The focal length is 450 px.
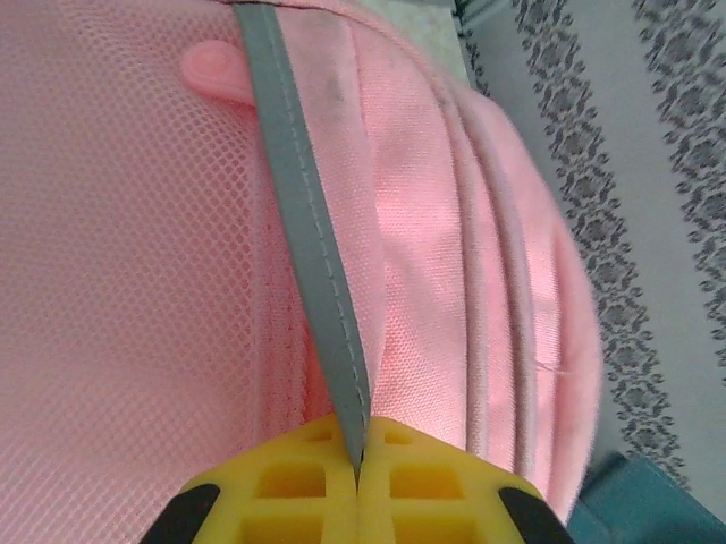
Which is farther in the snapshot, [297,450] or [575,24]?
[575,24]

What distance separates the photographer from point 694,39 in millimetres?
471

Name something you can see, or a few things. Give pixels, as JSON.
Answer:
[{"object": "student bag", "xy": [137, 295]}, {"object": "grey reflective strip", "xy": [304, 227]}]

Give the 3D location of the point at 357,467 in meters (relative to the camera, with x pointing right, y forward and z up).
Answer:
(0.000, 0.069, -0.030)

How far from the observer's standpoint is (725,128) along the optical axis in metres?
0.471

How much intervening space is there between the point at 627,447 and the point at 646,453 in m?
0.023

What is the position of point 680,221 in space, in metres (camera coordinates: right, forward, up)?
(0.384, 0.522, 0.064)

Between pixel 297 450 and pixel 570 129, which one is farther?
pixel 570 129

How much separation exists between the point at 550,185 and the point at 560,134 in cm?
6.9

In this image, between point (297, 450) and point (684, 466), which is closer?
point (297, 450)

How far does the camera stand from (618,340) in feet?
1.996

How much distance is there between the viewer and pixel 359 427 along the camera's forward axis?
7.8cm

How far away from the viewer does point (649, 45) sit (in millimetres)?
502

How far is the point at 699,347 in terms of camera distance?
1.766 ft

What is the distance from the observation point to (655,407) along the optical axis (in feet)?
1.949

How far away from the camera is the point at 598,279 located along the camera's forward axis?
610 mm

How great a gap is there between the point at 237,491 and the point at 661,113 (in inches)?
24.37

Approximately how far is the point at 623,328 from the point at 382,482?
645mm
